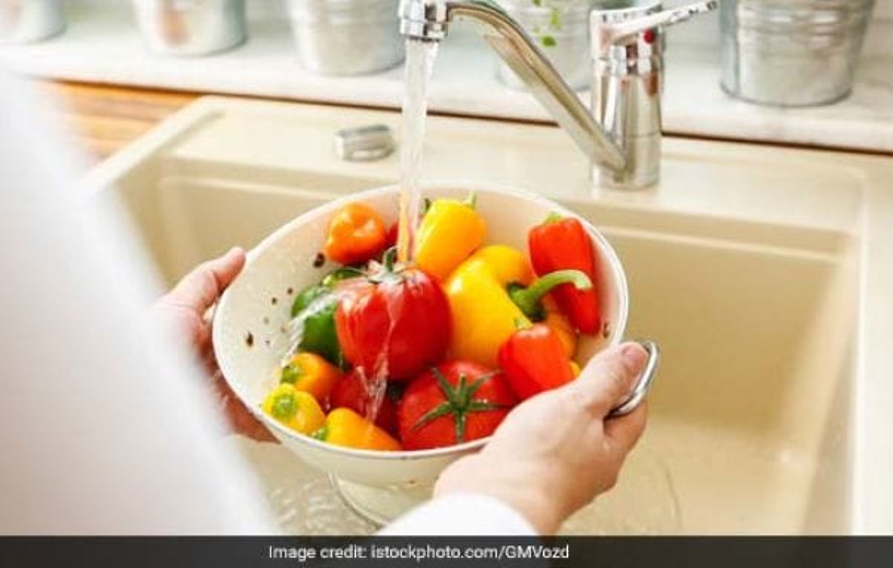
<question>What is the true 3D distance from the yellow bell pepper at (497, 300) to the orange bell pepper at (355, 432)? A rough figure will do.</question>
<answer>0.13 meters</answer>
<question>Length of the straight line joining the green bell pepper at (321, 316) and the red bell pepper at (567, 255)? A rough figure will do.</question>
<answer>0.16 meters</answer>
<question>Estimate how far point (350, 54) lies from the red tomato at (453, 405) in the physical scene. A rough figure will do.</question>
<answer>0.44 meters</answer>
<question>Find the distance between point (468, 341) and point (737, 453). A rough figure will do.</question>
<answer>0.27 meters</answer>
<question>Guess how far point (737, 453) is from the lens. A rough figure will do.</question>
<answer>1.23 meters</answer>
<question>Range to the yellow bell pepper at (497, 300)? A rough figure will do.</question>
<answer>1.08 meters</answer>
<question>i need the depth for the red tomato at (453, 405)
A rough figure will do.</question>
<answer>1.01 meters</answer>
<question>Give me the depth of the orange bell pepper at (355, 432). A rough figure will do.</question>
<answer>1.03 meters</answer>
